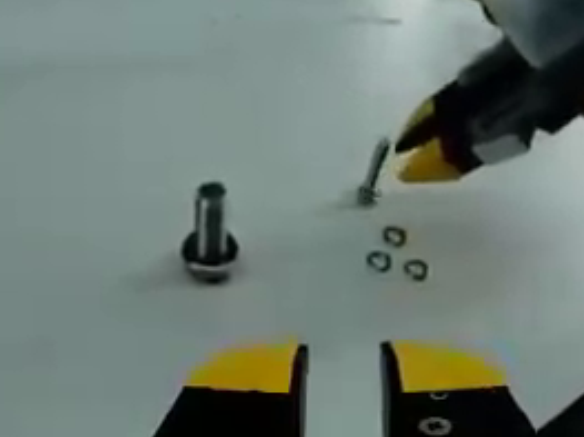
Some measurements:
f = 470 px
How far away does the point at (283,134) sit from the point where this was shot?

42.7 centimetres from the camera.

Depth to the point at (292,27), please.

It's 60.6 centimetres away.

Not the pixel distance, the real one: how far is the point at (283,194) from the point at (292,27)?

They're about 33.5 centimetres apart.

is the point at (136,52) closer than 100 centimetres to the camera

yes

